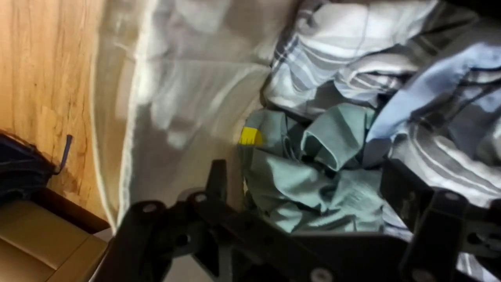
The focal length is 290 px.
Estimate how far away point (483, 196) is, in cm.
19.0
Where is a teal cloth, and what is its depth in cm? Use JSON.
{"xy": [314, 192], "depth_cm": 23.2}
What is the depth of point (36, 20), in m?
1.040
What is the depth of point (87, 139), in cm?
127.2
